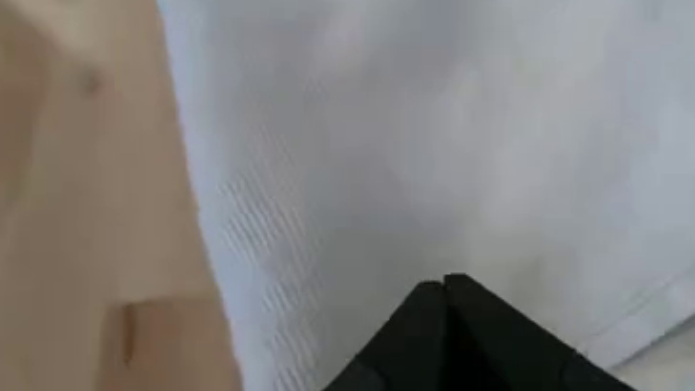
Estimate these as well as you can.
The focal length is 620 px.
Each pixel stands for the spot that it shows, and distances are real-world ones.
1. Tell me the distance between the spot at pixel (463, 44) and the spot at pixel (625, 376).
121mm
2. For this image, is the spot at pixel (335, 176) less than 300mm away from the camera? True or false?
true
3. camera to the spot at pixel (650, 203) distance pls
171mm
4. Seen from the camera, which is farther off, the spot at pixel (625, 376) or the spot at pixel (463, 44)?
the spot at pixel (463, 44)
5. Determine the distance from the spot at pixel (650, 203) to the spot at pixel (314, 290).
101mm
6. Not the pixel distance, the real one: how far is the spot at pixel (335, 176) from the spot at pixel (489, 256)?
58mm
